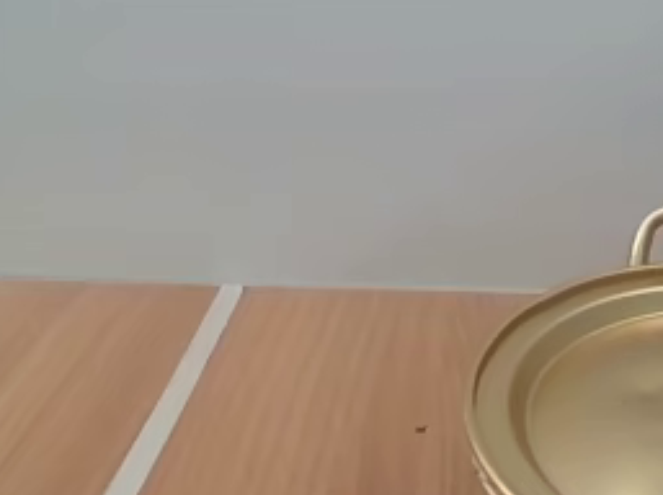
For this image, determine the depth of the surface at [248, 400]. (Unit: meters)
0.421 meters
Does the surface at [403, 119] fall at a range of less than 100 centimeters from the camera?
yes
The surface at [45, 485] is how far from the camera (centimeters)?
38.0 centimeters
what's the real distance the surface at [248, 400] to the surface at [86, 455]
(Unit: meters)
0.067 meters
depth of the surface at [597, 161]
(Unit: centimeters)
45.2 centimeters
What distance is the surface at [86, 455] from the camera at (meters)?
0.395 meters
